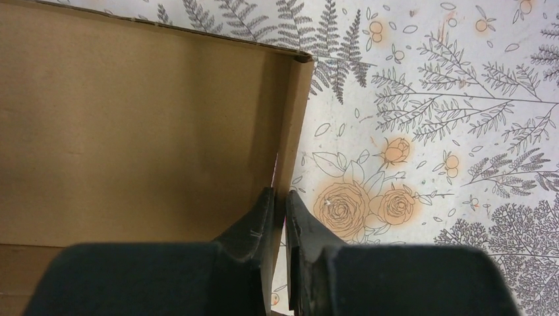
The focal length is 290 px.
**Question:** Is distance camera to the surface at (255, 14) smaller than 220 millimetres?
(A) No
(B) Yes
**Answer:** (B) Yes

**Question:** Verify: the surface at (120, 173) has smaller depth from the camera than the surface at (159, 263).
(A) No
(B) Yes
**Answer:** (A) No

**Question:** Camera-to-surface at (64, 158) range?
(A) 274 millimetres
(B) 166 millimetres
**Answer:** (B) 166 millimetres

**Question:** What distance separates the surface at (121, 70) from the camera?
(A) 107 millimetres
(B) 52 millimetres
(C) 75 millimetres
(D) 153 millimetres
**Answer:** (D) 153 millimetres

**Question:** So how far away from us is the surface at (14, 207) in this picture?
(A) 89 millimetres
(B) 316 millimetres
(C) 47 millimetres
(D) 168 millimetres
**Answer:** (D) 168 millimetres

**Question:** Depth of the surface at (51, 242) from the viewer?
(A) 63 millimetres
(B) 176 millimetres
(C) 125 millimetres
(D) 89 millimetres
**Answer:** (B) 176 millimetres

